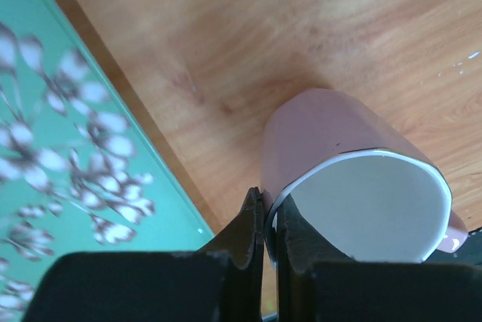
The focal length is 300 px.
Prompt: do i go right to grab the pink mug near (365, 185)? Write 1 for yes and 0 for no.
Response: 1

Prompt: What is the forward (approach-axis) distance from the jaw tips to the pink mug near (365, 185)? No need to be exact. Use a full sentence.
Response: To be level with the pink mug near (365, 185), the gripper must still advance 2 cm.

